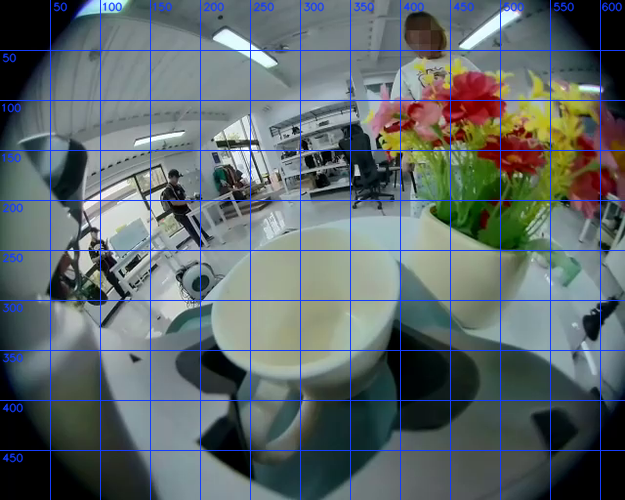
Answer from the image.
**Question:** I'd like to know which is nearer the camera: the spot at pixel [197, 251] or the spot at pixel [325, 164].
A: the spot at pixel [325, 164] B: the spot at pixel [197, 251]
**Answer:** B

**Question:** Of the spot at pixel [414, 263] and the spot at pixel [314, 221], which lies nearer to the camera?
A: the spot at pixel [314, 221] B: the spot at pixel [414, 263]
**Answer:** B

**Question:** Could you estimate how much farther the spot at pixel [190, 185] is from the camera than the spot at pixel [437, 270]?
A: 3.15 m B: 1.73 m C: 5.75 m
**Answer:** A

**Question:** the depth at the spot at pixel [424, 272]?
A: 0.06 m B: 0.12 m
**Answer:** B

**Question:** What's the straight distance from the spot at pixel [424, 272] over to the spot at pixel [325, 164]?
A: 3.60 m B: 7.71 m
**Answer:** A

